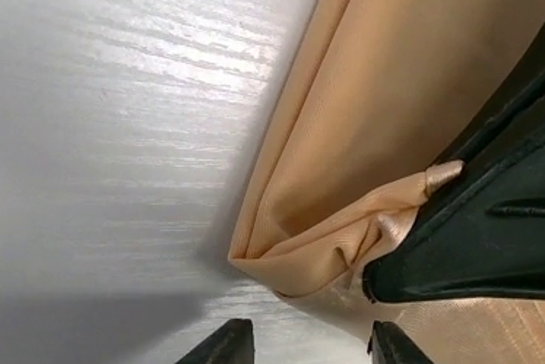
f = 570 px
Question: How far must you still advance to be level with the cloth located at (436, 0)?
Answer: Approximately 0.091 m.

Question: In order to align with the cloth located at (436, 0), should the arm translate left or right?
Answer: Right.

